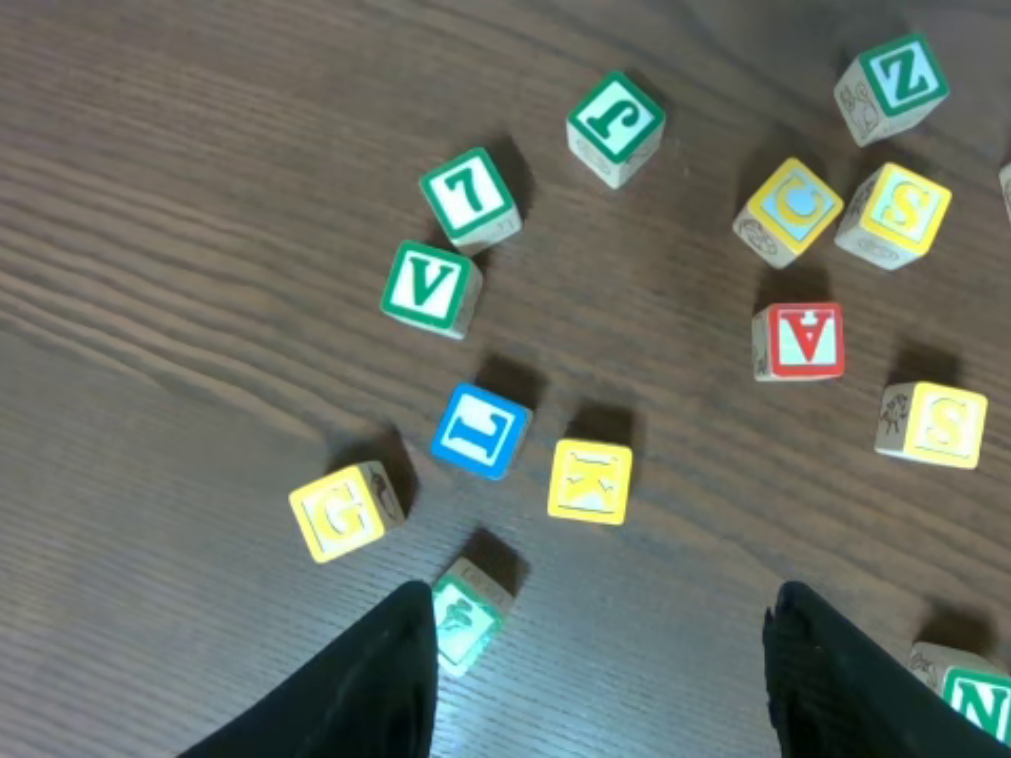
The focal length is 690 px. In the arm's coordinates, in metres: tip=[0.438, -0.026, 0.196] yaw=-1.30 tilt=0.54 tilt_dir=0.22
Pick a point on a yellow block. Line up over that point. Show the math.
Yellow block: pixel (595, 464)
Spot straight below the gripper: (581, 506)
Error right in the picture ≈ 0.005 m
Error up in the picture ≈ 0.015 m
Picture right, in the arm's axes = (cos(yaw), sin(yaw)) = (cos(-1.30), sin(-1.30)) = (0.267, -0.964)
Picture up, in the arm's axes = (-sin(yaw), cos(yaw)) = (0.964, 0.267)
Move = error right · picture right + error up · picture up = 0.005 · (0.267, -0.964) + 0.015 · (0.964, 0.267) = (0.016, -0.001) m
Goal = tip + move = (0.438, -0.026) + (0.016, -0.001) = (0.454, -0.027) m
Length of the move = √(0.016² + (-0.001)²) = 0.016 m
Lined up already (within 0.02 m)? 0.016 < 0.02, so yes
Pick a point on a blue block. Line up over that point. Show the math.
Blue block: pixel (481, 430)
Spot straight below the gripper: (581, 506)
Error right in the picture ≈ -0.039 m
Error up in the picture ≈ 0.028 m
Picture right, in the arm's axes = (cos(yaw), sin(yaw)) = (cos(-1.30), sin(-1.30)) = (0.267, -0.964)
Picture up, in the arm's axes = (-sin(yaw), cos(yaw)) = (0.964, 0.267)
Move = error right · picture right + error up · picture up = -0.039 · (0.267, -0.964) + 0.028 · (0.964, 0.267) = (0.017, 0.045) m
Goal = tip + move = (0.438, -0.026) + (0.017, 0.045) = (0.455, 0.019) m
Length of the move = √(0.017² + 0.045²) = 0.048 m
Lined up already (within 0.02 m)? 0.048 ≥ 0.02, so no
